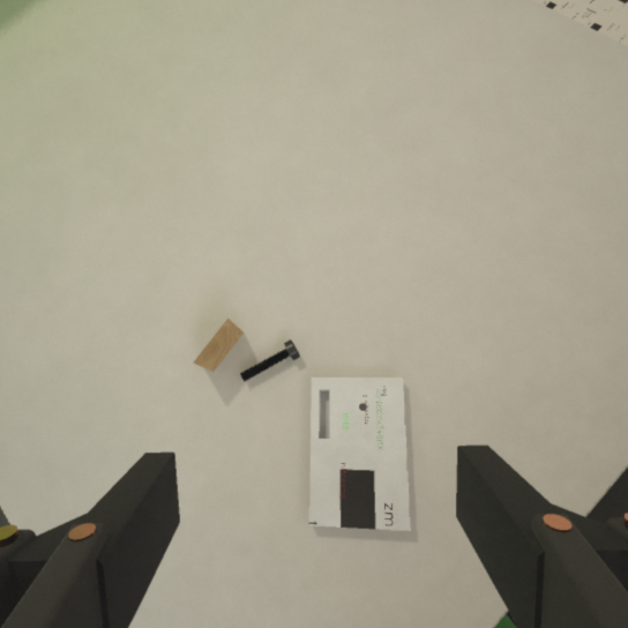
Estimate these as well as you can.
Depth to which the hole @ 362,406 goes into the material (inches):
0.5
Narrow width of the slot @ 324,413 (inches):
0.4
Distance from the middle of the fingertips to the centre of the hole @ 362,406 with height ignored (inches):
1.6
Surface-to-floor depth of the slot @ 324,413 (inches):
0.5
